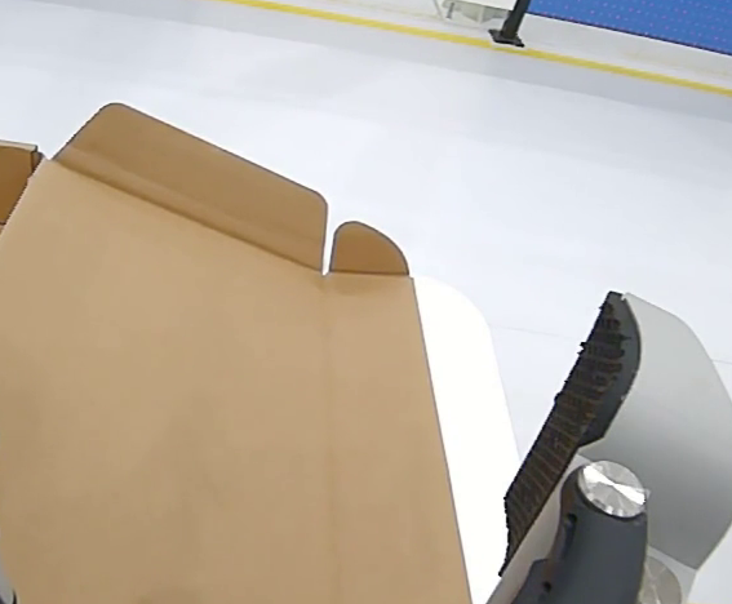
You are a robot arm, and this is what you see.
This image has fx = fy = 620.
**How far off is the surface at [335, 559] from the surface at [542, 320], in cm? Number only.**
125.3

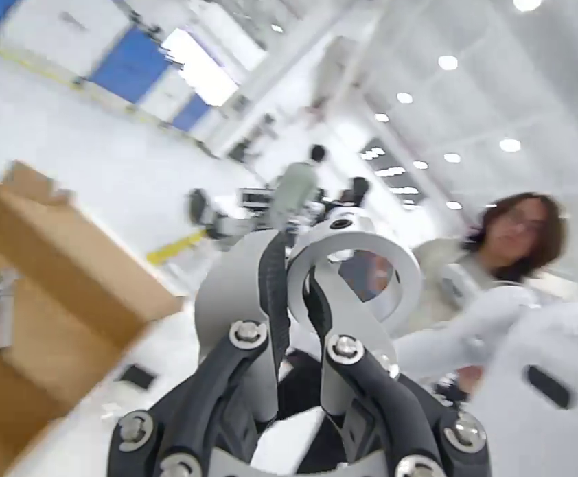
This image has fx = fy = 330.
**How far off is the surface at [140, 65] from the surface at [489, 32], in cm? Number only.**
445.0

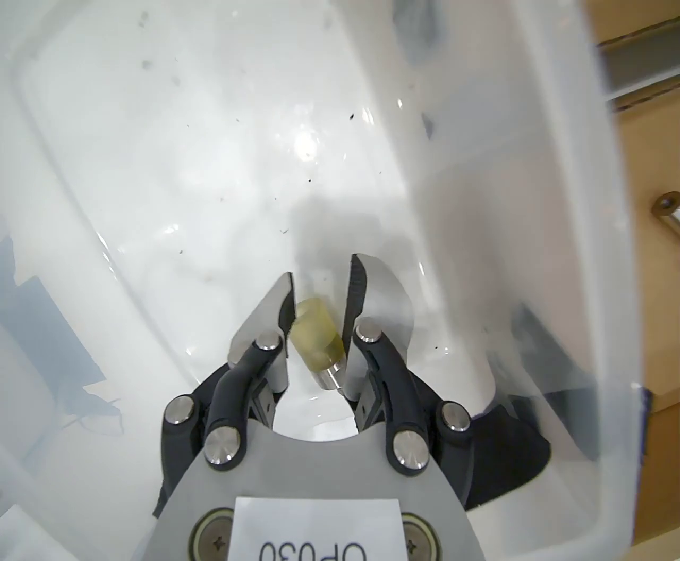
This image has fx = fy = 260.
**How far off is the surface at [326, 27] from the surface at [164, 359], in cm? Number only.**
21.8

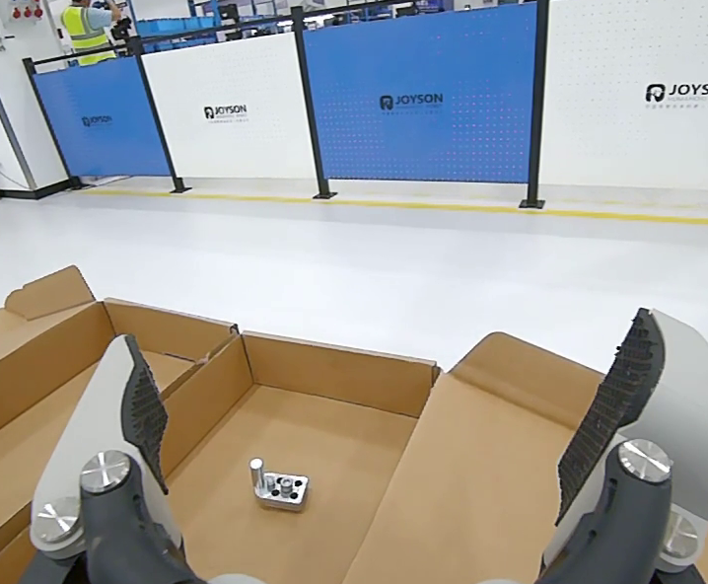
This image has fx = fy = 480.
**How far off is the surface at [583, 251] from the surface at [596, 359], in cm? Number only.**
75.5

